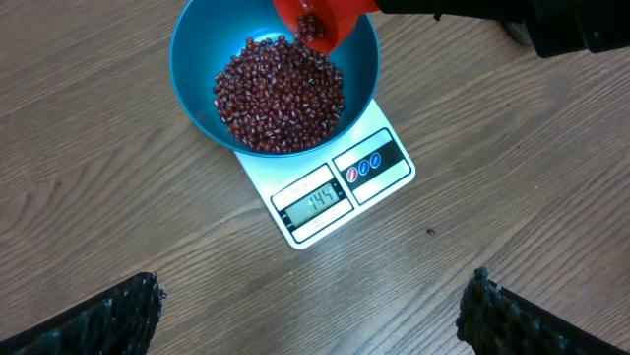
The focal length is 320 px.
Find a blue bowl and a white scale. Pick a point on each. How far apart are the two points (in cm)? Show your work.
Blue bowl: pixel (215, 25), depth ≈ 28.7 cm
White scale: pixel (318, 186), depth ≈ 32.2 cm
Difference in the image plane ≈ 17.4 cm
Depth difference = 32.2 - 28.7 = 3.5 cm
Distance = sqrt(difference in the image plane^2 + depth difference^2) = sqrt(17.4^2 + 3.5^2) = 17.7 cm
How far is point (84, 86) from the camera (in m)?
0.346
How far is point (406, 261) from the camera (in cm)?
33.5
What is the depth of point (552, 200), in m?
0.354
